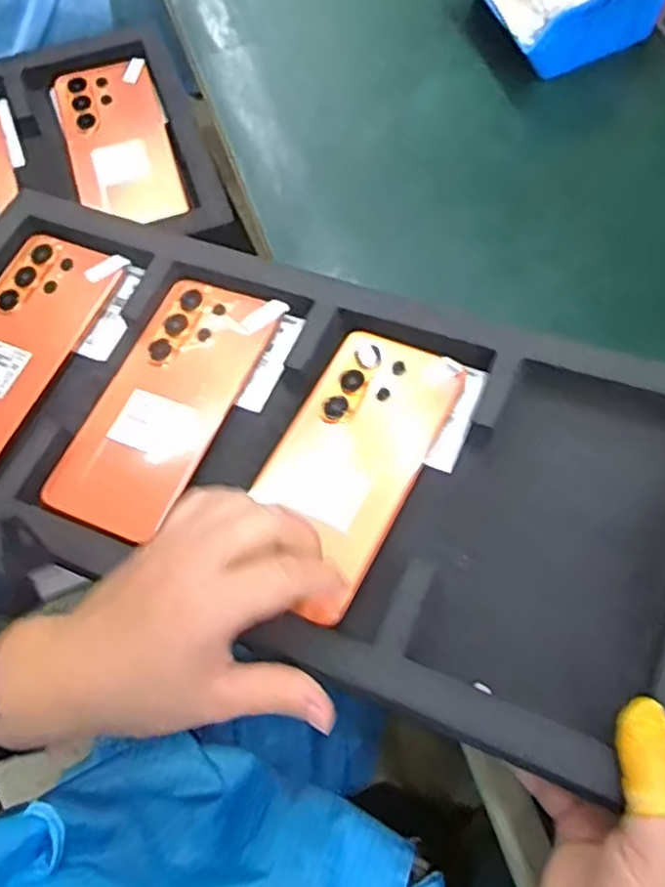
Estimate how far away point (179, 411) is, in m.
0.416
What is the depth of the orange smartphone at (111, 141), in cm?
55.3
